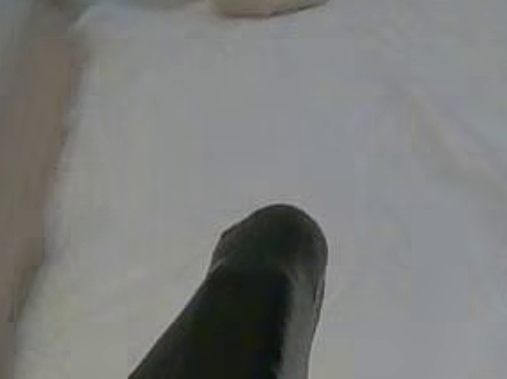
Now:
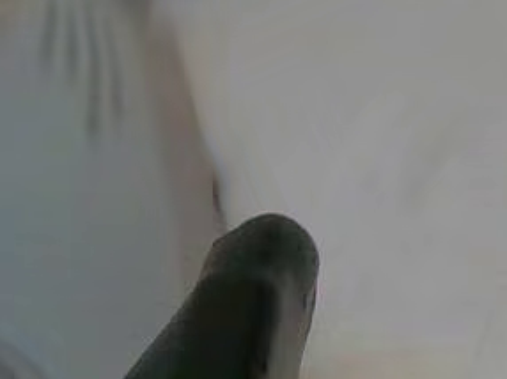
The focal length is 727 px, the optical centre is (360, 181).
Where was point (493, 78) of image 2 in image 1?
[362, 260]
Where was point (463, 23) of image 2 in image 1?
[358, 184]
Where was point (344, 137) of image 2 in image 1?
[195, 259]
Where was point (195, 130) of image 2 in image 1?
[56, 179]
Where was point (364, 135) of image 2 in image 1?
hidden
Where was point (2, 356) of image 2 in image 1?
out of view
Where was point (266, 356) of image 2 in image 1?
on the gripper
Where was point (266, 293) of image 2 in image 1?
on the gripper
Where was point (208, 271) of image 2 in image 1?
on the gripper
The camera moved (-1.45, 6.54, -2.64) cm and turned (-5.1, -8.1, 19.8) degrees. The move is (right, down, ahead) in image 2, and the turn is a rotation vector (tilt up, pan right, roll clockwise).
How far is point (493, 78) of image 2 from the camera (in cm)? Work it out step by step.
In image 1: (362, 260)
Lens distortion: small
Without the rotation = (362, 260) rotated by (5.1, 8.1, -19.8) degrees = (479, 174)
Shift in y = 174 - 78 = 96 px
Pixels from centre = 174 - 181 = -7 px
Depth = (focal length * move down - pixels from centre * move ahead) / shift = (727 * 6.54 - (-7) * (-2.64)) / 96 = (4754.58 - 18.48) / 96 = 4736.1 / 96 = 49.3 cm
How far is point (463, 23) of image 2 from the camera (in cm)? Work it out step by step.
In image 1: (358, 184)
Lens distortion: small
Without the rotation = (358, 184) rotated by (5.1, 8.1, -19.8) degrees = (450, 103)
Shift in y = 103 - 23 = 80 px
Pixels from centre = 103 - 181 = -78 px
Depth = (focal length * move down - pixels from centre * move ahead) / shift = (727 * 6.54 - (-78) * (-2.64)) / 80 = (4754.58 - 205.92) / 80 = 4548.66 / 80 = 56.9 cm
